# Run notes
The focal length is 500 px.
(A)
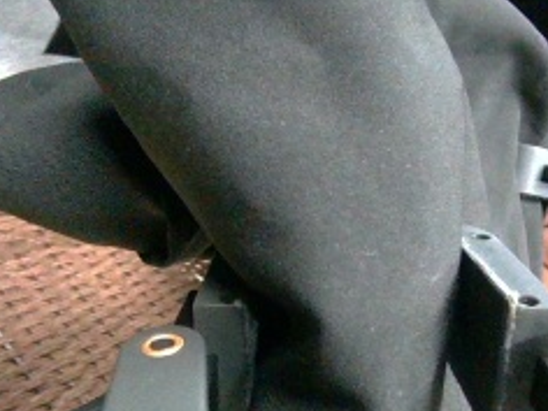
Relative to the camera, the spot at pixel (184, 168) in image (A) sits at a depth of 7.7 cm.
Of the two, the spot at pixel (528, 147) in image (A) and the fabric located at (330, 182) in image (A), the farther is the spot at pixel (528, 147) in image (A).
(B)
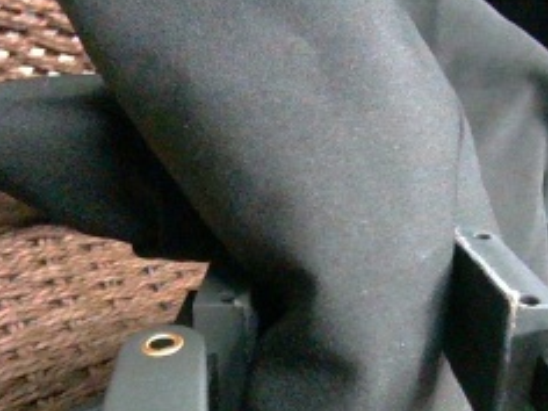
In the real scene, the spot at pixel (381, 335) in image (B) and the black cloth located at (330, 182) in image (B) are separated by 2.5 cm, point to point.
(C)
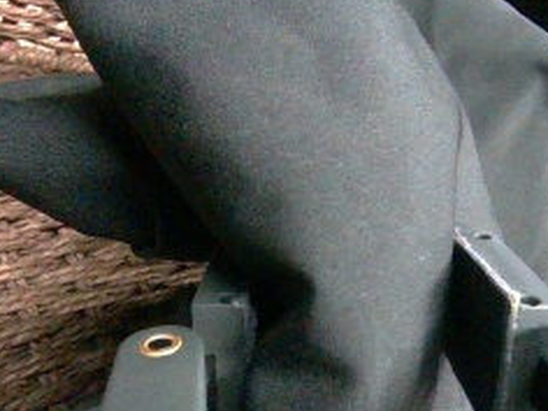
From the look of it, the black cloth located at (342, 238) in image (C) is 7.6 cm from the camera.
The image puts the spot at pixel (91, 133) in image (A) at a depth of 10.2 cm.
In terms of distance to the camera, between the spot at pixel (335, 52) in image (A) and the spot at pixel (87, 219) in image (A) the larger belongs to the spot at pixel (87, 219) in image (A).
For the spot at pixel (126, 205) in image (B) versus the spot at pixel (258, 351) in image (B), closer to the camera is the spot at pixel (258, 351) in image (B).
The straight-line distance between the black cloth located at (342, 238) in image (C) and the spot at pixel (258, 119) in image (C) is 2.2 cm.
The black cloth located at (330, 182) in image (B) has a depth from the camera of 7.6 cm.
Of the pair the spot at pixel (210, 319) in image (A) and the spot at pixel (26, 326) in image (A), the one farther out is the spot at pixel (26, 326) in image (A).
